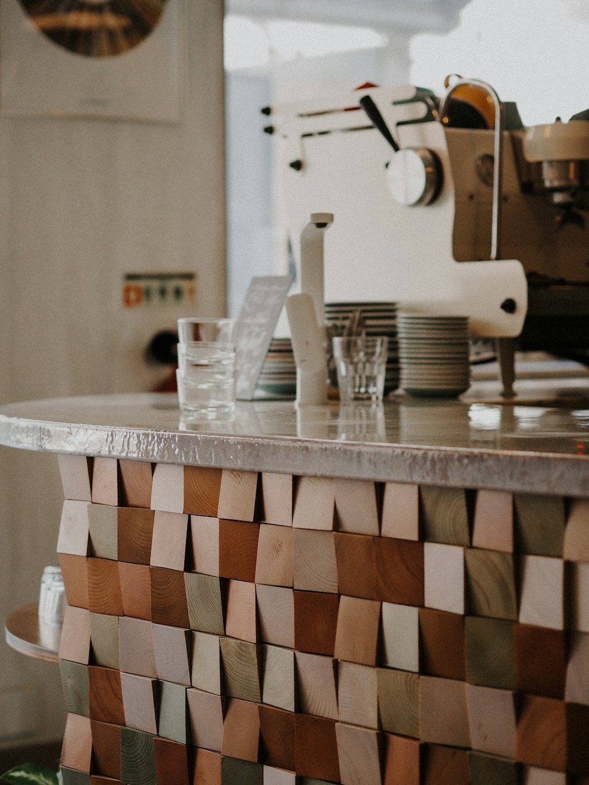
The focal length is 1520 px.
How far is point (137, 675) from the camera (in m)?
2.202
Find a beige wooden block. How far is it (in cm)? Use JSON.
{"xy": [542, 592], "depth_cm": 185.9}
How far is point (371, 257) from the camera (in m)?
3.044
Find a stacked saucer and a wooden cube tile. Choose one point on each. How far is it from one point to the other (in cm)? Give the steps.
Stacked saucer: pixel (433, 355), depth ~ 274.5 cm
Wooden cube tile: pixel (442, 643), depth ~ 193.4 cm
Gap in the image plane ~ 39.1 cm
Depth gap = 274.5 - 193.4 = 81.1 cm
Distance = sqrt(gap in the image plane**2 + depth gap**2) = sqrt(39.1**2 + 81.1**2) = 90.0 cm
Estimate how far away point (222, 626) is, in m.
2.112
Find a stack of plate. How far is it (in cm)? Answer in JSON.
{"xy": [371, 327], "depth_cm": 279.6}
